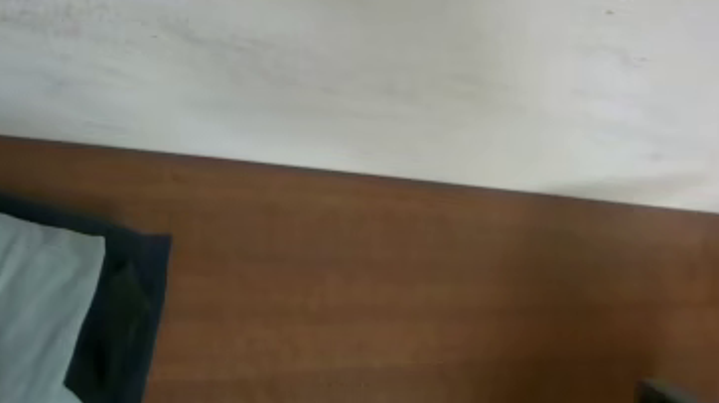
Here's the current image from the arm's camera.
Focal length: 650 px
120 cm: is pixel (416, 336) farther than that from the camera? Reply YES or NO. NO
How far into the scene is pixel (221, 380), counting from the camera? Answer in cm. Digits only. 39.6
What depth would a depth sensor at the camera report for pixel (66, 38)? Answer in cm. Digits only. 29.7
distance from camera to pixel (604, 54)? Answer in cm. Digits only. 38.8
Please tell me the depth of pixel (678, 286) as seen from the camera. Answer in cm. Digits only. 69.4
between pixel (408, 88) and pixel (320, 173) which is further from camera pixel (320, 173)
